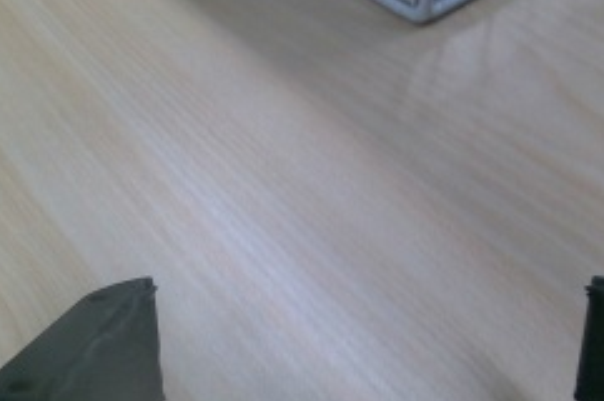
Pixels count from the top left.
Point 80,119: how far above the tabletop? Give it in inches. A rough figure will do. 0
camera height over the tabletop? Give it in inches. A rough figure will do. 5
